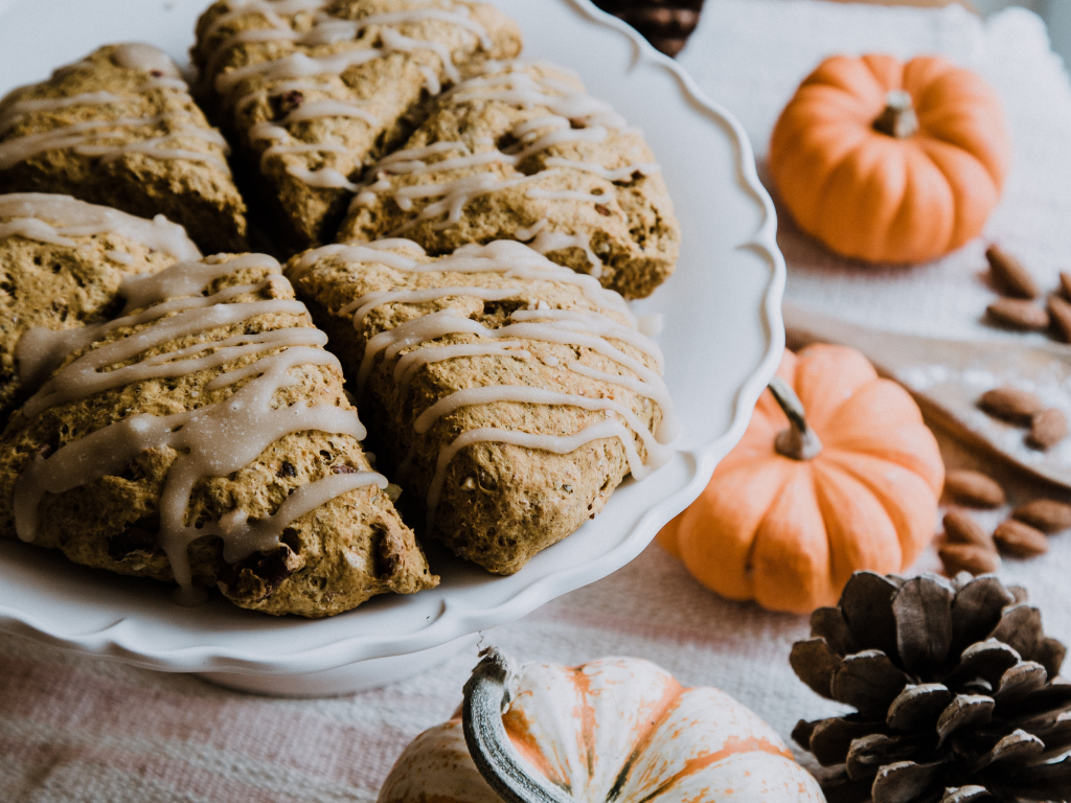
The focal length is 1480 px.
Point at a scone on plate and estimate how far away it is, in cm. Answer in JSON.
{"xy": [493, 385], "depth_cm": 34.0}
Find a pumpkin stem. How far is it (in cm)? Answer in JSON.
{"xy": [799, 428], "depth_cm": 43.3}
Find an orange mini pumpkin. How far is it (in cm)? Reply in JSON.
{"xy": [815, 488], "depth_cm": 43.3}
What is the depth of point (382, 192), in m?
0.383
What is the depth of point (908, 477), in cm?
43.3
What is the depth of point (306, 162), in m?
0.389
